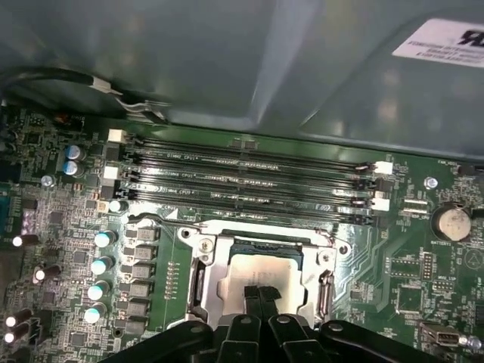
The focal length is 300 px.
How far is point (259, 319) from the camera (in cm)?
11.5
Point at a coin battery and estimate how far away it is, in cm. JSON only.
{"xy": [453, 222], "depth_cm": 17.9}
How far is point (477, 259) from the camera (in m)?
0.185
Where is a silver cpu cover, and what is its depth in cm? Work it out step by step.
Position in the image: (205, 281)
Edges: (190, 275), (333, 271)
Size in the image = √((333 - 190)² + (275 - 271)²) = 143 px
Actual size ≈ 8.2 cm
Distance = focal length · actual size / size in the image = 300 · 8.2 / 143 = 17.2 cm
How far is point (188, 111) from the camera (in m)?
0.168
